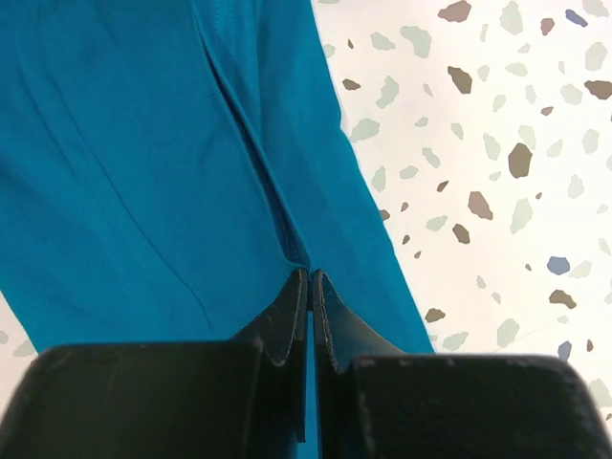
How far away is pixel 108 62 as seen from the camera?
195 millimetres

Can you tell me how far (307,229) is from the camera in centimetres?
21.0

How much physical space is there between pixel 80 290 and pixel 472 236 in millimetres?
223

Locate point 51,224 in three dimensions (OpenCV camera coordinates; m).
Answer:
(-0.136, -0.006, 0.192)

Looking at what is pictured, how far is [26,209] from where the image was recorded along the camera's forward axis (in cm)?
19.1

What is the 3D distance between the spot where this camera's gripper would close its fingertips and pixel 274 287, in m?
0.061

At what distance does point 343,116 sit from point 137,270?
0.468 feet

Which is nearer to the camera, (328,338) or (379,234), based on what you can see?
(328,338)

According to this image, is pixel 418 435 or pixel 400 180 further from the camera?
pixel 400 180

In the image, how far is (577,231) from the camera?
0.776 feet

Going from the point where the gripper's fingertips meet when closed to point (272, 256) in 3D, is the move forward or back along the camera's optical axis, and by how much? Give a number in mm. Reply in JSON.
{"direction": "forward", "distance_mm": 57}

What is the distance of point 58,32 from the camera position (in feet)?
0.630

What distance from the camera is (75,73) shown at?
193 millimetres

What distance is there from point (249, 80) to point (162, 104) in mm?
48

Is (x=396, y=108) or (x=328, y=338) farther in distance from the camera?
(x=396, y=108)

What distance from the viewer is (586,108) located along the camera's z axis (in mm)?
234

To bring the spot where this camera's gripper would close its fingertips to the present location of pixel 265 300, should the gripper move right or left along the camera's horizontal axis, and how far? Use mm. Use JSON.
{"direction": "left", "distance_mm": 25}

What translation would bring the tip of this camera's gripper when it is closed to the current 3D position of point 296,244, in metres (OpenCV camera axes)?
(-0.008, -0.013, 0.061)

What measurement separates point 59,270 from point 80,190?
43mm

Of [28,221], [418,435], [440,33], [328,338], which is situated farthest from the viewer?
[440,33]

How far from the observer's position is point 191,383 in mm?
32

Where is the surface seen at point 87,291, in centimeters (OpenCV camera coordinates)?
(-11.8, 2.9, 19.5)

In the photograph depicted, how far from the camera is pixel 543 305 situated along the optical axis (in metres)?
0.237

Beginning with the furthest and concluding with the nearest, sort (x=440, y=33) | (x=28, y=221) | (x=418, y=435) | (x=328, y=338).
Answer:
(x=440, y=33) → (x=28, y=221) → (x=328, y=338) → (x=418, y=435)

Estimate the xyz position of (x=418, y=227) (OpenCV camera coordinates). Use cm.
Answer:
(6.3, -0.5, 22.5)

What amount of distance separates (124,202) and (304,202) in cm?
9.6

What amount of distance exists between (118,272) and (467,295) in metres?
0.201
